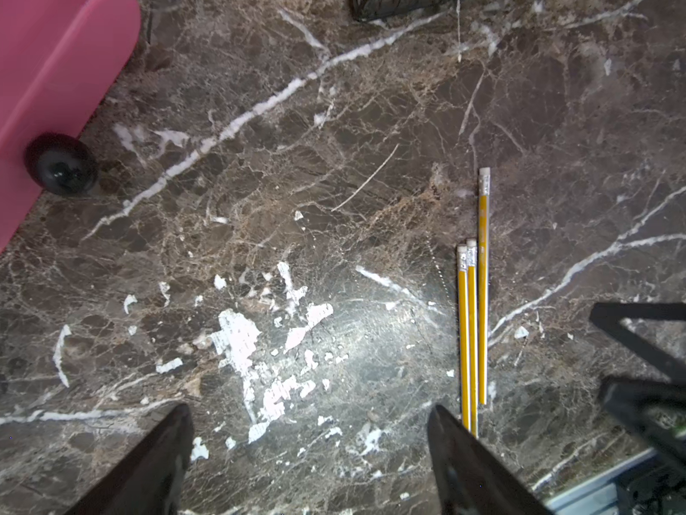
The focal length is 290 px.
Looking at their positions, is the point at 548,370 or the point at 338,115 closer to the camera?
the point at 338,115

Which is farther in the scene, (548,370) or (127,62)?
(548,370)

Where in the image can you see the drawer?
(18, 89)

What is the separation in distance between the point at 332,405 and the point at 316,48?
249mm

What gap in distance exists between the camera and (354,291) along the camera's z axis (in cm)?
22.6

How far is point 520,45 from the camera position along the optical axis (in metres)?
0.231

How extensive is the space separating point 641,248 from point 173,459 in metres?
0.391

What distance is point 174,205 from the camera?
181 mm

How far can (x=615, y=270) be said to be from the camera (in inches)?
11.55

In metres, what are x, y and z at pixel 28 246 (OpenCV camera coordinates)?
(-0.201, -0.006, 0.161)

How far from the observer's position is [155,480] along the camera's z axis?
6.3 centimetres

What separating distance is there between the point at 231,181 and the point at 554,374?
1.078 feet

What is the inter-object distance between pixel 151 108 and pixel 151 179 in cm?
4.1

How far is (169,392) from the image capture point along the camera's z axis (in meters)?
0.200

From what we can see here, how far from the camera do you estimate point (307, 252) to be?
0.211 meters

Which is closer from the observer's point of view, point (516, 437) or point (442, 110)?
point (442, 110)

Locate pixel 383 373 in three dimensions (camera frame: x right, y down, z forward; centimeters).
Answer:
(3.2, 9.0, 24.6)

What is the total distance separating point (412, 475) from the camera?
27.2 centimetres
